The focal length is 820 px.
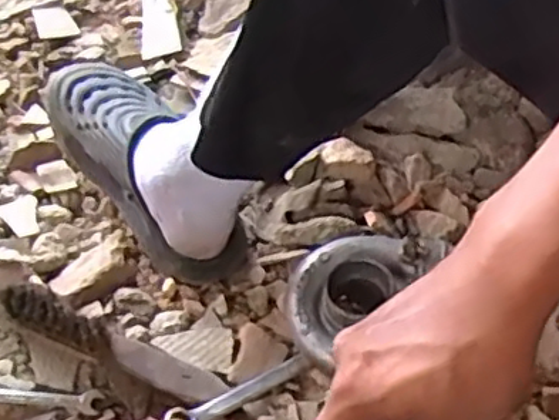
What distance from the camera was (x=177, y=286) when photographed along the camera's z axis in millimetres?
764

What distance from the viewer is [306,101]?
1.975ft

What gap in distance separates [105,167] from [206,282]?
0.471 ft

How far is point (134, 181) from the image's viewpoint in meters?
0.742

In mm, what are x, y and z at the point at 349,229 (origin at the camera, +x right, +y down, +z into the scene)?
(67, 19, 799)

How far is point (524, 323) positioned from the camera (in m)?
0.342

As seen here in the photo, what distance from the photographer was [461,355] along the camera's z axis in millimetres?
346

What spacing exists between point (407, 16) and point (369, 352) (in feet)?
0.809

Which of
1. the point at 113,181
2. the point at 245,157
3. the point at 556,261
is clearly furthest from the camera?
the point at 113,181

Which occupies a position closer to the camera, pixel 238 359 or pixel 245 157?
pixel 245 157

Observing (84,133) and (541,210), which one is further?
(84,133)

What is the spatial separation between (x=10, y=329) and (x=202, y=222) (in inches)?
7.61

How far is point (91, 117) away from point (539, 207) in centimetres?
53.2

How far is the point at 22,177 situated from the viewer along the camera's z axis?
847 mm

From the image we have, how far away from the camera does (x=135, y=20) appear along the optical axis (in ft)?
3.297

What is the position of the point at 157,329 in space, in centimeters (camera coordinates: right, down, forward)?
(-11.0, 10.7, 73.6)

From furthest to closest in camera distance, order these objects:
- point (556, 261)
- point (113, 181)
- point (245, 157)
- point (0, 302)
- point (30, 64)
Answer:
point (30, 64) > point (113, 181) > point (0, 302) > point (245, 157) > point (556, 261)

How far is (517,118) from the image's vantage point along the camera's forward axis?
883mm

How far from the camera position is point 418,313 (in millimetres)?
367

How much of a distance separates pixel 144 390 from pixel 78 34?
0.481 m

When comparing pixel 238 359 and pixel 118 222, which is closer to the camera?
pixel 238 359

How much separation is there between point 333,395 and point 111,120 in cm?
46.9

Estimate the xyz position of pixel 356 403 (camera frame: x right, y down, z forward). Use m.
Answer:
(0.034, 0.086, 0.368)
